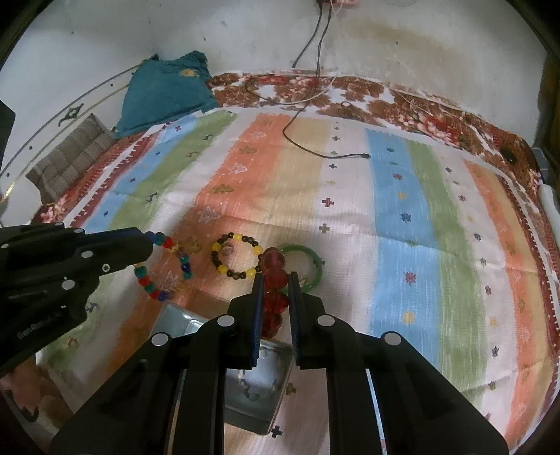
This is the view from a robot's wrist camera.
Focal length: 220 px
When you look at this picture and think about how far things are from the camera, which would you say is nearer, the surface at [273, 326] or the surface at [241, 174]?
surface at [273, 326]
Estimate the distance between the camera and the surface at [364, 205]. (Unit: centimetres) Digits only.
34.8
Nearer to camera: the surface at [370, 356], or the surface at [279, 407]?
surface at [370, 356]
Which lies at a shorter distance from the camera: the surface at [169, 79] or the surface at [397, 158]?
surface at [397, 158]
Now find how far the surface at [397, 158] is from the surface at [241, 174]. (Unit: centimetres) Digits only.
36.4
